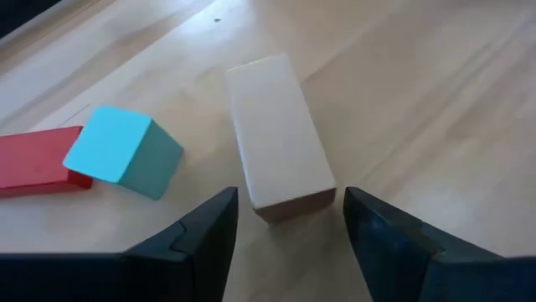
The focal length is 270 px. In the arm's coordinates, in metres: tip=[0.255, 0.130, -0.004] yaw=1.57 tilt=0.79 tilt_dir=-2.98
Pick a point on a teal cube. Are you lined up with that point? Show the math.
Teal cube: pixel (124, 151)
Spot straight below the gripper: (294, 200)
Gap right in the image ≈ -0.065 m
Gap up in the image ≈ 0.017 m
Image right, in the arm's axes = (cos(yaw), sin(yaw)) = (cos(1.57), sin(1.57)) = (0.001, 1.000)
Image up, in the arm's axes = (-sin(yaw), cos(yaw)) = (-1.000, 0.001)
Move = gap right * image right + gap up * image up = -0.065 * (0.001, 1.000) + 0.017 * (-1.000, 0.001) = (-0.017, -0.065) m
New position = tip + move = (0.255, 0.130) + (-0.017, -0.065) = (0.238, 0.065) m
Length of the move = sqrt((-0.017)^2 + (-0.065)^2) = 0.067 m
Lined up (within 0.02 m)? 0.067 >= 0.02, so no
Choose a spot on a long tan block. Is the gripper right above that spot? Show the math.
Long tan block: pixel (278, 135)
Spot straight below the gripper: (294, 200)
Gap right in the image ≈ -0.003 m
Gap up in the image ≈ 0.019 m
Image right, in the arm's axes = (cos(yaw), sin(yaw)) = (cos(1.57), sin(1.57)) = (0.001, 1.000)
Image up, in the arm's axes = (-sin(yaw), cos(yaw)) = (-1.000, 0.001)
Move = gap right * image right + gap up * image up = -0.003 * (0.001, 1.000) + 0.019 * (-1.000, 0.001) = (-0.019, -0.003) m
New position = tip + move = (0.255, 0.130) + (-0.019, -0.003) = (0.236, 0.127) m
Length of the move = sqrt((-0.019)^2 + (-0.003)^2) = 0.019 m
Lined up (within 0.02 m)? 0.019 < 0.02, so yes
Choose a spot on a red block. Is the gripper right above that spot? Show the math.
Red block: pixel (33, 158)
Spot straight below the gripper: (294, 200)
Gap right in the image ≈ -0.127 m
Gap up in the image ≈ 0.025 m
Image right, in the arm's axes = (cos(yaw), sin(yaw)) = (cos(1.57), sin(1.57)) = (0.001, 1.000)
Image up, in the arm's axes = (-sin(yaw), cos(yaw)) = (-1.000, 0.001)
Move = gap right * image right + gap up * image up = -0.127 * (0.001, 1.000) + 0.025 * (-1.000, 0.001) = (-0.025, -0.127) m
New position = tip + move = (0.255, 0.130) + (-0.025, -0.127) = (0.230, 0.003) m
Length of the move = sqrt((-0.025)^2 + (-0.127)^2) = 0.129 m
Lined up (within 0.02 m)? 0.129 >= 0.02, so no
